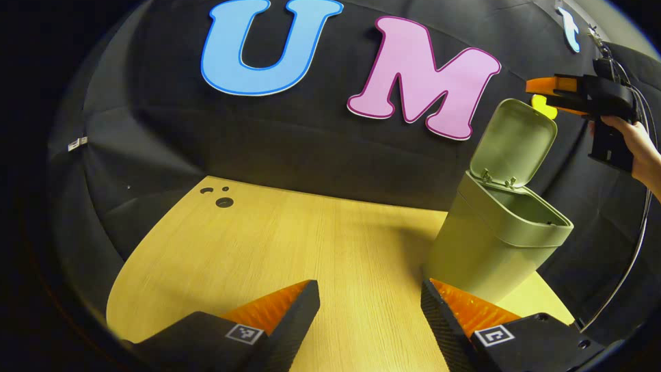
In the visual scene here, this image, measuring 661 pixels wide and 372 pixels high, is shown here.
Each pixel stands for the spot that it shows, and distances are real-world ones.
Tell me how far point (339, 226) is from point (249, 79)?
48.9 cm

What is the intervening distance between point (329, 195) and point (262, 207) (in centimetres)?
21.0

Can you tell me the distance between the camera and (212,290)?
1.086ft

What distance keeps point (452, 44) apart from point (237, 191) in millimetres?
765

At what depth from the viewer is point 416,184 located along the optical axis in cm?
63.7

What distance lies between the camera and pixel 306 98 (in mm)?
493

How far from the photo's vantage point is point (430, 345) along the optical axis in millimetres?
268

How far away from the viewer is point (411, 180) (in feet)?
2.064

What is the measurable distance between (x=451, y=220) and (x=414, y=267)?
0.174m

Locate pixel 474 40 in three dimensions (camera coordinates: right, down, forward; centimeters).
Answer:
(34.1, -43.6, 34.9)

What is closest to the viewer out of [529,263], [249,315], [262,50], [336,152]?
[249,315]

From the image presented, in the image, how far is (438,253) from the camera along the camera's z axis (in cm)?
41.6

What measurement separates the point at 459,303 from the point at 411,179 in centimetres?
56.8

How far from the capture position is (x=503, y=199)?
0.391m

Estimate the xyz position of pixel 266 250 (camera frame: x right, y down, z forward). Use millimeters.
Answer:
(-149, 162, 462)

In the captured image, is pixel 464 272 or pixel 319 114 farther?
pixel 319 114

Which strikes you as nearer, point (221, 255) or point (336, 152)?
point (221, 255)

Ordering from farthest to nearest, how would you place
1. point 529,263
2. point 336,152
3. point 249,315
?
point 336,152 → point 529,263 → point 249,315

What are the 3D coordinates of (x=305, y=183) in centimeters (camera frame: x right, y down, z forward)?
(-7.6, -0.8, 65.5)

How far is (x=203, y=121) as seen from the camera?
531mm

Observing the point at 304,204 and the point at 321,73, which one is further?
the point at 304,204

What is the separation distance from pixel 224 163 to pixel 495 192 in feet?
2.423

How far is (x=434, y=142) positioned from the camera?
1.783ft
